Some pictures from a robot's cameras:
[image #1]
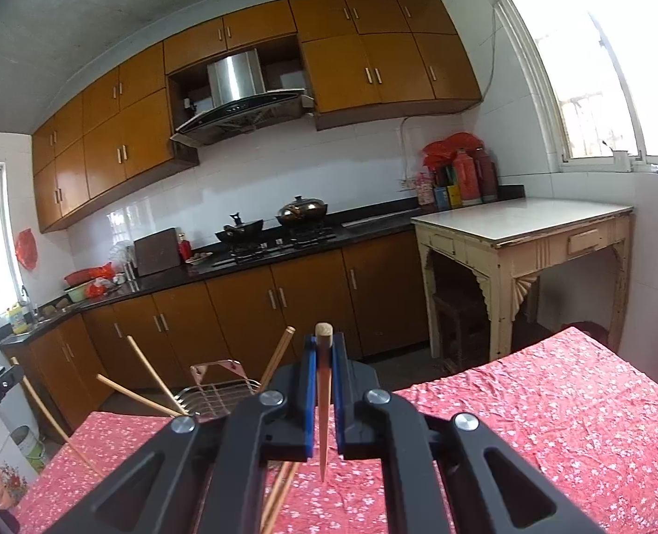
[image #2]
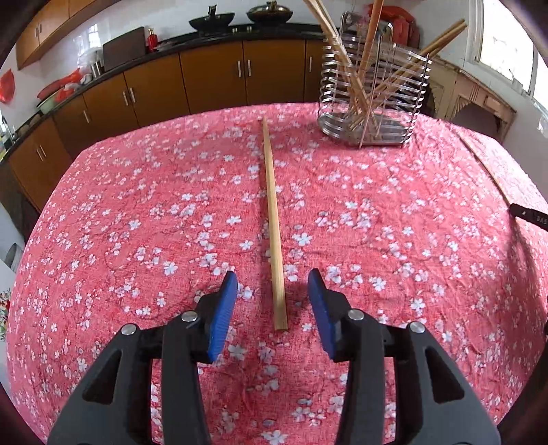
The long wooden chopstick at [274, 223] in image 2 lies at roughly 0.15 m from the camera.
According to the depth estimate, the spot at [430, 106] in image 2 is 0.78 m from the camera.
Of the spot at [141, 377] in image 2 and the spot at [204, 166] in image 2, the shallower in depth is the spot at [141, 377] in image 2.
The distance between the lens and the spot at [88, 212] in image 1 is 1.66 m.
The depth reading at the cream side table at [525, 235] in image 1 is 0.61 m.
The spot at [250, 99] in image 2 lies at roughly 1.14 m from the camera.
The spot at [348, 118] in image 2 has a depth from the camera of 0.21 m.
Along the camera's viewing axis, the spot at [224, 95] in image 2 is 1.09 m out.
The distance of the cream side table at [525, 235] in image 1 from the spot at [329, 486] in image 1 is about 0.70 m.
